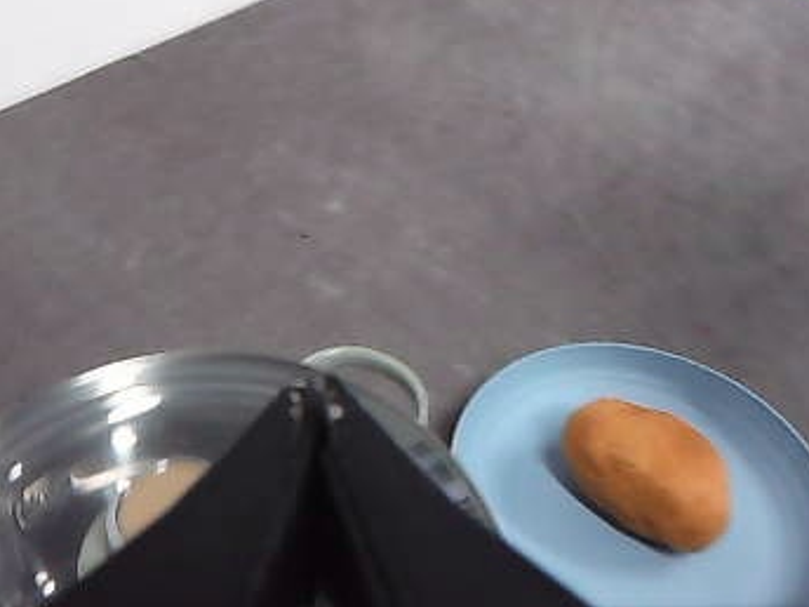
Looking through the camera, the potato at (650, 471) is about 21 inches away.
